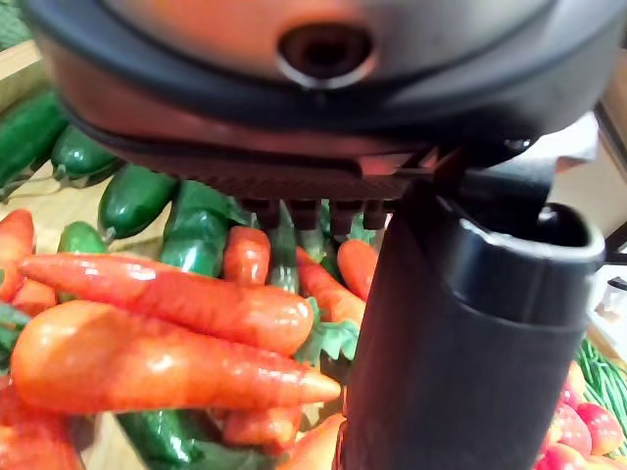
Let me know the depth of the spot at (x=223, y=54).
4.6 cm.
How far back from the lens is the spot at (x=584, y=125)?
6.9 cm.
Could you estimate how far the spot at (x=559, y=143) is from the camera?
6.7 cm.
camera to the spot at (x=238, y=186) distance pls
8.1 cm.
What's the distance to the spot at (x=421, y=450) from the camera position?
6.3 cm.
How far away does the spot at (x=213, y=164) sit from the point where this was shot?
6.6 cm.
